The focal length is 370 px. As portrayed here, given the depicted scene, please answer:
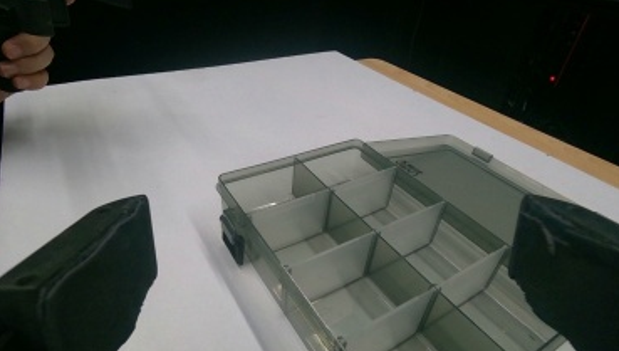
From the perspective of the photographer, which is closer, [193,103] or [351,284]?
[351,284]

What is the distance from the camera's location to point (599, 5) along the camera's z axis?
3.098 feet

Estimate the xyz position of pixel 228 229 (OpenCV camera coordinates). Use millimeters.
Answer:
(-52, 35, 234)

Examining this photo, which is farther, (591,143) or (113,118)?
(591,143)

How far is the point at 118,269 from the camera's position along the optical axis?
6.9 cm

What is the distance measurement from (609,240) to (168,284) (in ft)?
0.734

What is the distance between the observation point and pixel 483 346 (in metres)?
0.174

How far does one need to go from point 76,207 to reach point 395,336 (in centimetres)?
25.0

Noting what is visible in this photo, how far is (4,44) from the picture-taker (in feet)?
0.985

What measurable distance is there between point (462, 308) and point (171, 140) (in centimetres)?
30.1

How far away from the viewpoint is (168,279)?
0.231 metres

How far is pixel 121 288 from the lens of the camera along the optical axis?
7.0 cm

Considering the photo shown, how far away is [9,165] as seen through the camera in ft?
1.024

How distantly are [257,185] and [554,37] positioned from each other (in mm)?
1812

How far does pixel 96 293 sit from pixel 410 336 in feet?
0.628

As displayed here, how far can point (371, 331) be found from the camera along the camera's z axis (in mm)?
175

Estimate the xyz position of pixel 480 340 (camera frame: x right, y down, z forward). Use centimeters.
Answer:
(8.2, 7.9, 17.5)

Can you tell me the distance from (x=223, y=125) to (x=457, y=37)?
1218mm

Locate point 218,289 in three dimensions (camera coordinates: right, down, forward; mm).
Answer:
(-58, 72, 228)

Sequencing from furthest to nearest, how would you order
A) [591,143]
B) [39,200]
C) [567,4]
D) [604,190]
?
[591,143], [567,4], [604,190], [39,200]

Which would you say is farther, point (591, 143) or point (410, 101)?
point (591, 143)

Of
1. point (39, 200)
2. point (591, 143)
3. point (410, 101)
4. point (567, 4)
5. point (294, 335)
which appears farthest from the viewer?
point (591, 143)

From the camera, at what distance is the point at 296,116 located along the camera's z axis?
0.439 m
